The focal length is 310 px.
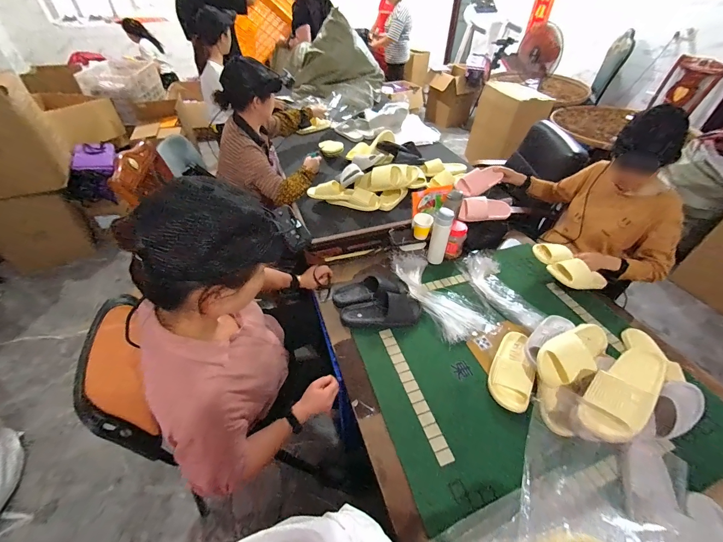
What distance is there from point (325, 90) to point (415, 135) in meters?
0.665

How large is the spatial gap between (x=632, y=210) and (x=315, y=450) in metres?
1.454

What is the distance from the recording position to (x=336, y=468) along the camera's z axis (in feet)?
3.927

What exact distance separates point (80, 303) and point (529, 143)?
251.7 centimetres

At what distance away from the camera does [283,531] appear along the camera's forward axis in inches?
12.13

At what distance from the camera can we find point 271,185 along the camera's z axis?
48.61 inches

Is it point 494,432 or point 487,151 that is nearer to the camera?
point 494,432

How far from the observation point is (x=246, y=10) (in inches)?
80.19

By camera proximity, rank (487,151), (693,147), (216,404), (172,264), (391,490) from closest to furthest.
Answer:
(172,264) < (216,404) < (391,490) < (693,147) < (487,151)

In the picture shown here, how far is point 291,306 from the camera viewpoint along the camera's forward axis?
3.717 feet

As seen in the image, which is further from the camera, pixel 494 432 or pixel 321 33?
pixel 321 33

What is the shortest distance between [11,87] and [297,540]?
2.186 meters

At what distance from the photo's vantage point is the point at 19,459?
115.8cm

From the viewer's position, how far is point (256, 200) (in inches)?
49.54

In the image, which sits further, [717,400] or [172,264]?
[717,400]

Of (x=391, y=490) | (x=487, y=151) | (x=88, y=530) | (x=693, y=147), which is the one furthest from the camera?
(x=487, y=151)

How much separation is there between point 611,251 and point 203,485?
1365 millimetres

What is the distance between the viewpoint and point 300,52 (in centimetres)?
187.7

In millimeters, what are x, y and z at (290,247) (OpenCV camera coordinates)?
(-136, -46, 594)

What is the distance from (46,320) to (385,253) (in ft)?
5.892

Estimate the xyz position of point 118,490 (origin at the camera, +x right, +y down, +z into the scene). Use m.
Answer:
(-0.898, 0.812, 1.145)

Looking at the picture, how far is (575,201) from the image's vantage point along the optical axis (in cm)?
117.6

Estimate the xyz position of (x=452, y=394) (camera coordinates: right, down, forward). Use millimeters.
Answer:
(245, 330, 831)
